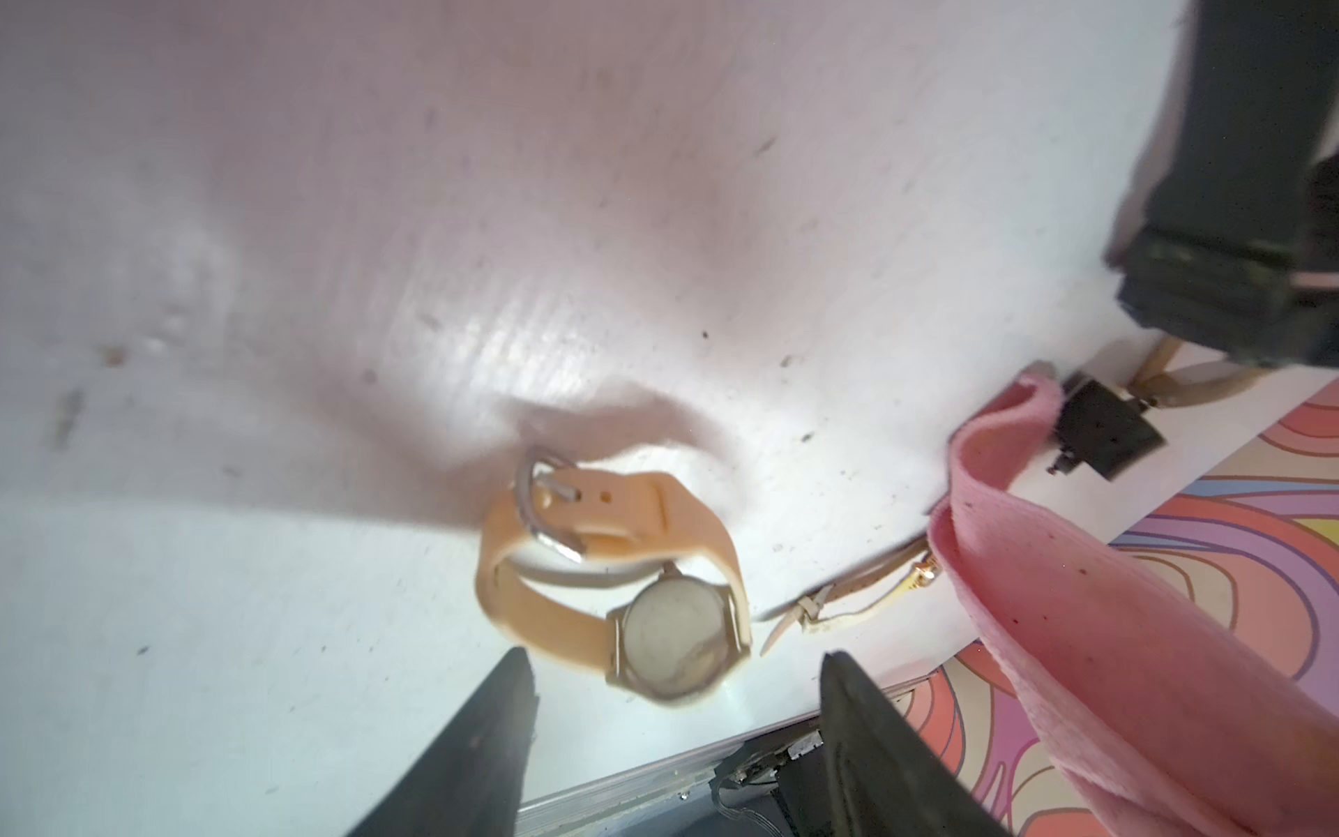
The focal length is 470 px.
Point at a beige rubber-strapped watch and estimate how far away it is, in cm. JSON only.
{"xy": [671, 640], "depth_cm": 11.8}
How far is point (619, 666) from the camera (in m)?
0.120
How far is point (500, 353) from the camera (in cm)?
7.6
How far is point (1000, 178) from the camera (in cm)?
9.5
